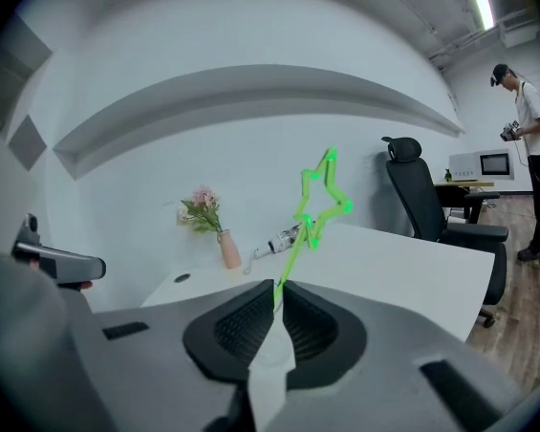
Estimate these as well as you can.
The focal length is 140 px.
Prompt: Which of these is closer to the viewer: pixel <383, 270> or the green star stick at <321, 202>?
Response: pixel <383, 270>

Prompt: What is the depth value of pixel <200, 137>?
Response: ~53.9cm

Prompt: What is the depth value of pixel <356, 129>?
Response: ~69.5cm

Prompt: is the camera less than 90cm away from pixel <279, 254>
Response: yes

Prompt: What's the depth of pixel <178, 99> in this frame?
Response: ~47.5cm

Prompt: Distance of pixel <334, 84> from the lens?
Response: ~57.1cm

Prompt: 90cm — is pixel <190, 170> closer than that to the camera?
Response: yes

